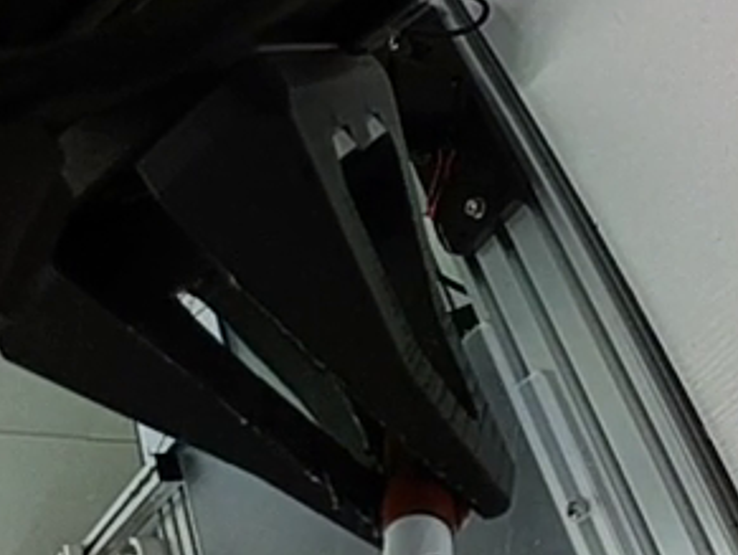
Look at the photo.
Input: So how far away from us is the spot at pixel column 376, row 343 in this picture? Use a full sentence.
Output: The distance between the lens and the spot at pixel column 376, row 343 is 117mm.
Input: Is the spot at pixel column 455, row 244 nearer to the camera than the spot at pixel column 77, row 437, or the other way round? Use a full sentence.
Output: Of the spot at pixel column 77, row 437 and the spot at pixel column 455, row 244, the shallower in depth is the spot at pixel column 455, row 244.
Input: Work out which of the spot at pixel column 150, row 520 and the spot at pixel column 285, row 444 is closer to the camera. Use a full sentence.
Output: The spot at pixel column 150, row 520 and the spot at pixel column 285, row 444 differ in depth, and the closer of them is the spot at pixel column 285, row 444.
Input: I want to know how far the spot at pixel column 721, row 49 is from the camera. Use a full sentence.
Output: The distance from the camera to the spot at pixel column 721, row 49 is 437mm.
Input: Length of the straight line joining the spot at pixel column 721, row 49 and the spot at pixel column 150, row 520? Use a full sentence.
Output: The spot at pixel column 721, row 49 and the spot at pixel column 150, row 520 are 739mm apart.
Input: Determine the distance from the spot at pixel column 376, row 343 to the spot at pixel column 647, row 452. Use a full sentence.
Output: From the spot at pixel column 376, row 343 to the spot at pixel column 647, row 452 it is 358mm.
